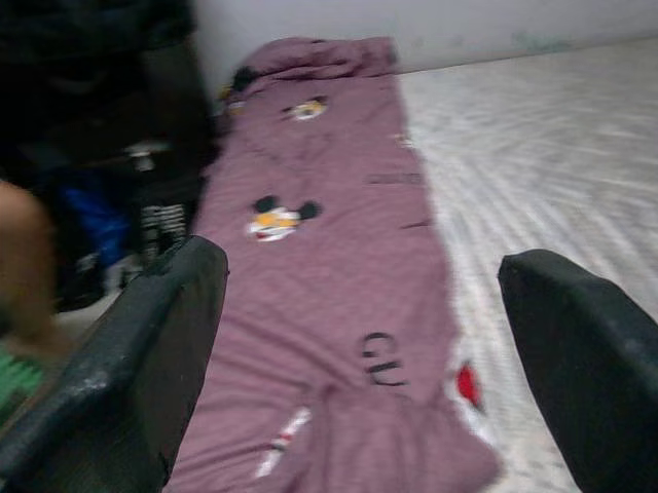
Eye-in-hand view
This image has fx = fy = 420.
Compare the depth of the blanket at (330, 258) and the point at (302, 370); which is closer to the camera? The point at (302, 370)
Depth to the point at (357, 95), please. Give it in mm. 1117 millimetres
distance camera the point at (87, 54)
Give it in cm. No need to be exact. 89 centimetres
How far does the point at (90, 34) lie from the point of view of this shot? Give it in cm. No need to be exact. 87 centimetres
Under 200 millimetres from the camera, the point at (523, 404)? No
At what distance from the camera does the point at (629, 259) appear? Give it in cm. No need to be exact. 58 centimetres
